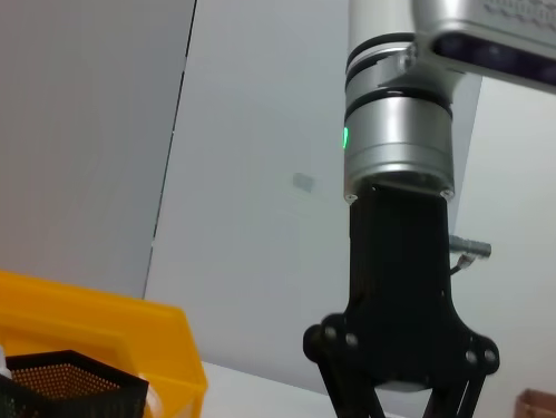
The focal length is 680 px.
Query: what depth is the spot at pixel (218,411) at
A. 427 mm
B. 712 mm
C. 153 mm
D. 256 mm
Result: B
Query: If you stretched a string from the spot at pixel (218,411) straight to the spot at pixel (189,180), how long would it be?
A. 177 mm
B. 249 mm
C. 350 mm
Result: C
Query: Less than 300 mm between the lens and the spot at pixel (70,18)?
A. Yes
B. No
Result: B
Query: I want to know how far the spot at pixel (68,290) is from the camera.
A. 326 mm
B. 599 mm
Result: B
Query: Tell me whether the spot at pixel (227,75) is closer to the camera than the spot at pixel (373,232).
A. Yes
B. No
Result: B
Query: how far away is the spot at pixel (270,175) from the camera in this shot
A. 919 mm
B. 1788 mm
C. 6776 mm
D. 3481 mm
Result: A
Query: Check whether the distance from the camera to the spot at pixel (189,180) is below 500 mm.
A. Yes
B. No
Result: B
Query: how far apart the spot at pixel (270,175) and the spot at pixel (373,232)
A. 958 mm
B. 589 mm
Result: B
